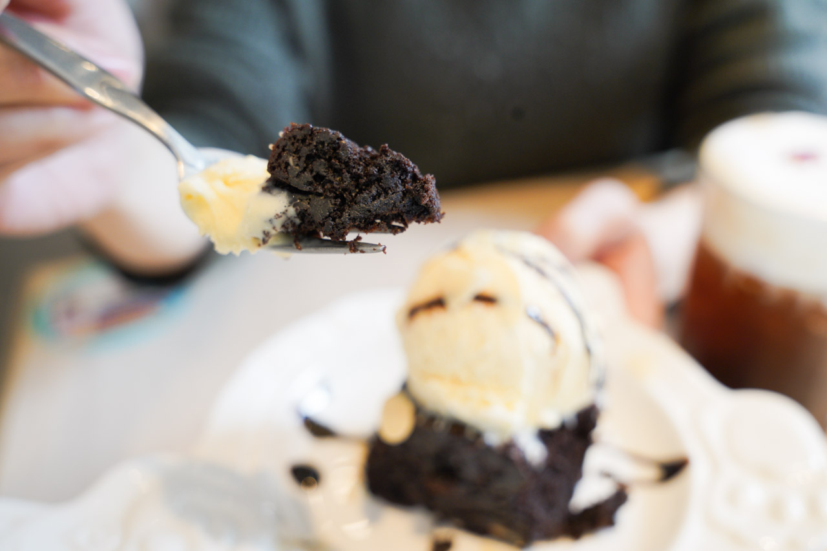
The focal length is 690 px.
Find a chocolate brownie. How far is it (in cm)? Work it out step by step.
Position in the image: (490, 478)
Endpoints: (368, 463), (623, 498)
Span in the image = √((623 - 368)² + (498 - 463)²) = 257 px
Real span ≈ 7.7 cm
Distance from the camera = focal length × real span / span in the image = 690 × 7.7 / 257 = 20.7 cm
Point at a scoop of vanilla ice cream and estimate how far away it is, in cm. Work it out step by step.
Position in the image: (499, 335)
Endpoints: (451, 249), (552, 427)
Span in the image = √((552 - 451)² + (427 - 249)²) = 205 px
Real span ≈ 6.0 cm
Distance from the camera = focal length × real span / span in the image = 690 × 6.0 / 205 = 20.2 cm
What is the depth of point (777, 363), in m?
0.240
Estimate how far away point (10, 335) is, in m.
0.279
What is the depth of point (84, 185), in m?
0.218
